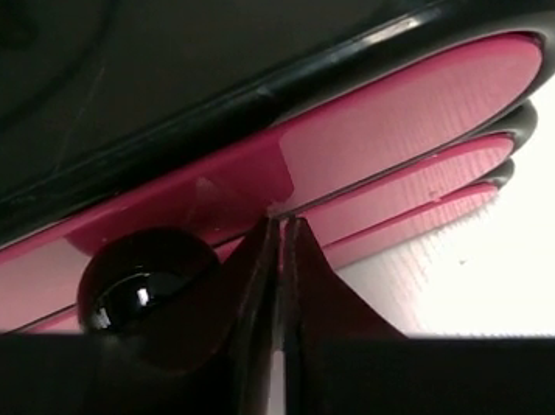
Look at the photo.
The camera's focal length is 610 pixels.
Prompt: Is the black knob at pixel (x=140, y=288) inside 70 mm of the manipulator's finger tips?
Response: yes

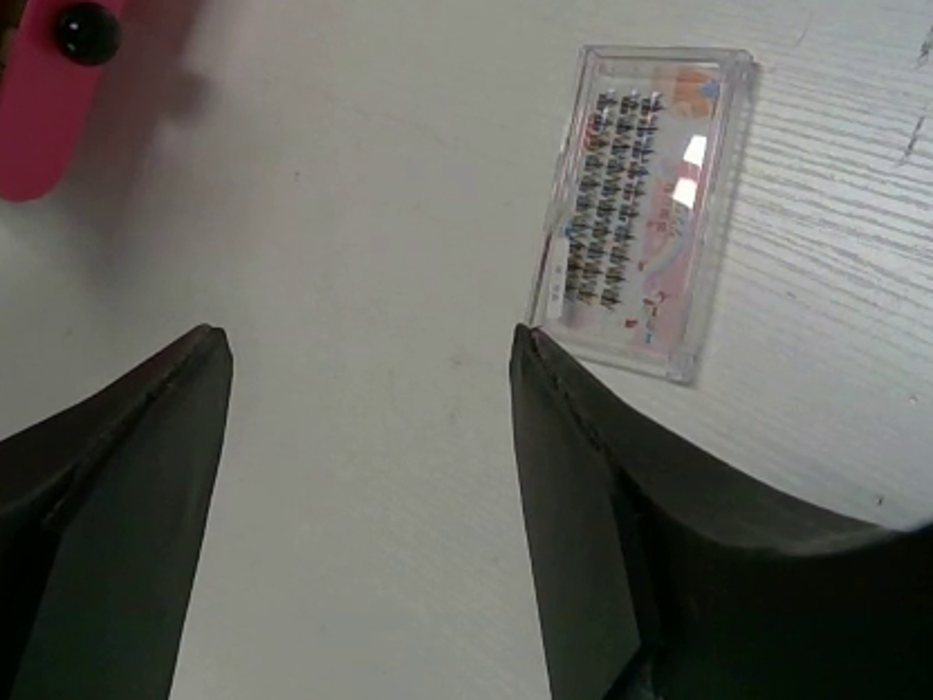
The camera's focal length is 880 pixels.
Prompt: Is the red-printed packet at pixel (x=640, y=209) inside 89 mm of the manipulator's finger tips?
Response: no

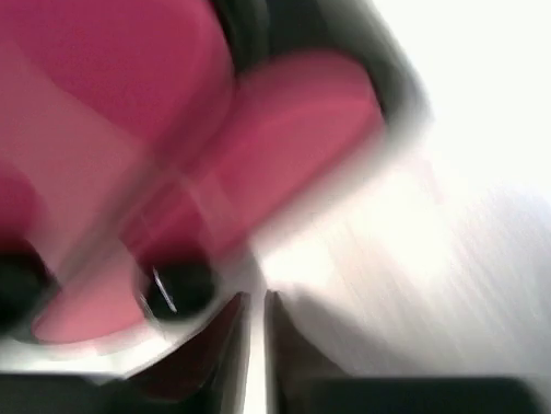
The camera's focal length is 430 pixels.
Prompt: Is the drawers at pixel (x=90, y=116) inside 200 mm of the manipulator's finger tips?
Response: yes

